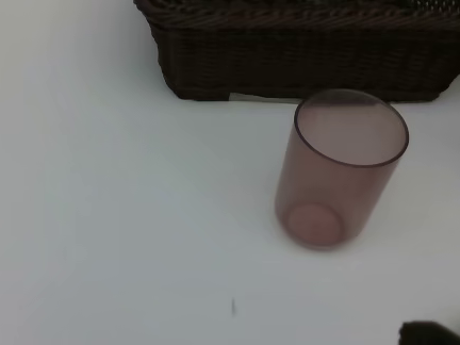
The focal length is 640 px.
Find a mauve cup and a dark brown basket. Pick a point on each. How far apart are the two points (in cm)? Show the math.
Mauve cup: at (347, 145), depth ≈ 42.5 cm
Dark brown basket: at (295, 14), depth ≈ 45.9 cm
Offset across the image ≈ 9.9 cm
Depth offset = 45.9 - 42.5 = 3.4 cm
Total distance = sqrt(offset across the image^2 + depth offset^2) = sqrt(9.9^2 + 3.4^2) = 10.5 cm
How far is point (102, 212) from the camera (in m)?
0.459
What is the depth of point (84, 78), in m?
0.550
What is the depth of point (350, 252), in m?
0.447
